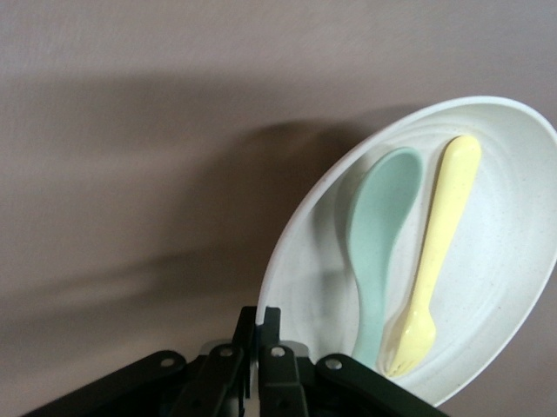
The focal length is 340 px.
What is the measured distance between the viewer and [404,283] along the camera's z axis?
196 mm

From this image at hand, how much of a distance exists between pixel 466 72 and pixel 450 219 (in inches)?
4.28

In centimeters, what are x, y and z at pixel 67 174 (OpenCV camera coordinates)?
(-9.5, -1.7, 14.8)

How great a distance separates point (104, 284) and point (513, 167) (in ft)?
0.751

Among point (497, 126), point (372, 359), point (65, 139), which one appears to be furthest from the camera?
point (372, 359)

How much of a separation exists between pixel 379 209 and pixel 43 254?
0.517 ft

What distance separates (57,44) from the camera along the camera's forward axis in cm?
13.2

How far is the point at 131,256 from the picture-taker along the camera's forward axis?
0.173 meters

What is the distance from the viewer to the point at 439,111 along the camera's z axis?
153 millimetres

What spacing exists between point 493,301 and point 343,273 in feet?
0.393

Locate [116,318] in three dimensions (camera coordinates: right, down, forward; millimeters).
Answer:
(-89, 57, 180)

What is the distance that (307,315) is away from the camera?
0.567ft

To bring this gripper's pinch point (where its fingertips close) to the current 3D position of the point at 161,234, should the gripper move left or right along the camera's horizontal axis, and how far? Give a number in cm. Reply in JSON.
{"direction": "left", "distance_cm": 5.2}

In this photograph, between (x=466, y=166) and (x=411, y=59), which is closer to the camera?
(x=466, y=166)

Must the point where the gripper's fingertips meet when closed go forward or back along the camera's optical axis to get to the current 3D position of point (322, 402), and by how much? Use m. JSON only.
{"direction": "back", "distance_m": 0.055}

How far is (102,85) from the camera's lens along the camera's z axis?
0.469ft

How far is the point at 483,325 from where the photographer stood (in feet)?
0.733

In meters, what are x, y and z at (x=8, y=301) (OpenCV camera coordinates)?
(-0.127, 0.041, 0.155)

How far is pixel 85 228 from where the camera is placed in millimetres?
159

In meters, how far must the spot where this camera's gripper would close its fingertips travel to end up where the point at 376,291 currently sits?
0.064

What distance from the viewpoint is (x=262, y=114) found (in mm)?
176

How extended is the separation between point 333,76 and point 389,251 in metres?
0.100

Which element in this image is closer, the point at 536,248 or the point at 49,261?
the point at 49,261

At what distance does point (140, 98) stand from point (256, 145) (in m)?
0.060

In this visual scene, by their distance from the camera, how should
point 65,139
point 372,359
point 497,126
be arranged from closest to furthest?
1. point 65,139
2. point 497,126
3. point 372,359

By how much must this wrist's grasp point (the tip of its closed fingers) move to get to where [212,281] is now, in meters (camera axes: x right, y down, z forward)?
(-0.030, -0.021, 0.033)

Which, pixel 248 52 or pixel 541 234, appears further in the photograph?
pixel 541 234
